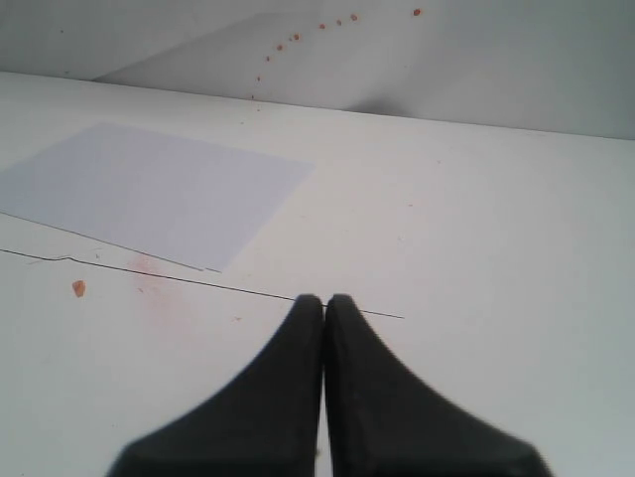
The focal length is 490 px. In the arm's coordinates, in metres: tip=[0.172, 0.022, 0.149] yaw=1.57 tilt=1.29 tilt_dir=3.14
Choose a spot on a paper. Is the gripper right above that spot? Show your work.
Paper: pixel (171, 198)
Where the gripper would land: below the image
Error right in the image: about -0.143 m
Error up in the image: about 0.338 m
Image right, in the arm's axes = (cos(yaw), sin(yaw)) = (cos(1.57), sin(1.57)) = (0.001, 1.000)
Image up, in the arm's axes = (-sin(yaw), cos(yaw)) = (-1.000, 0.001)
Move = error right * image right + error up * image up = -0.143 * (0.001, 1.000) + 0.338 * (-1.000, 0.001) = (-0.338, -0.143) m
New position = tip + move = (0.172, 0.022) + (-0.338, -0.143) = (-0.166, -0.121) m
Length of the move = sqrt((-0.338)^2 + (-0.143)^2) = 0.367 m
Lined up (within 0.02 m)? 0.367 >= 0.02, so no
